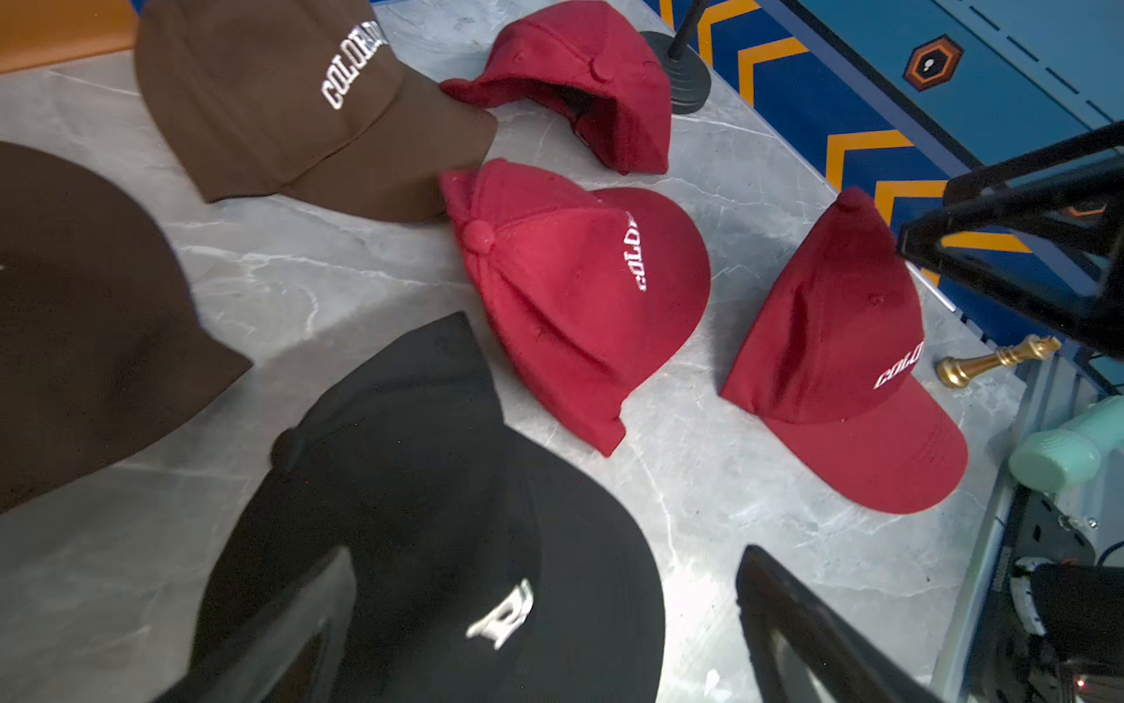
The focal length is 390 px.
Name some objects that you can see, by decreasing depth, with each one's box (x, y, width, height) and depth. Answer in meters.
black round stand: [641, 0, 70, 114]; 0.454 m
red baseball cap: [721, 189, 247, 325]; 0.282 m
brown baseball cap: [135, 0, 361, 221]; 0.278 m
red baseball cap: [440, 0, 232, 175]; 0.272 m
red baseball cap: [440, 159, 270, 297]; 0.225 m
black baseball cap: [193, 313, 471, 388]; 0.166 m

